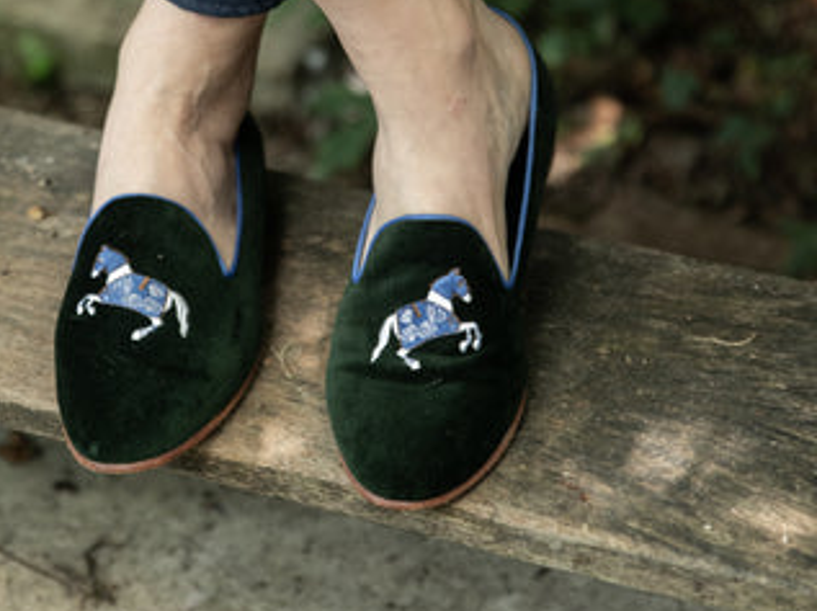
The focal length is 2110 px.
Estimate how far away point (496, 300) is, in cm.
94.7
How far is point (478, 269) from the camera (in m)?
0.94
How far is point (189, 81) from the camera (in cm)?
102.1
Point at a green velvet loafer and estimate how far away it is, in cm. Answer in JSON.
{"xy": [436, 341], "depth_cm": 92.8}
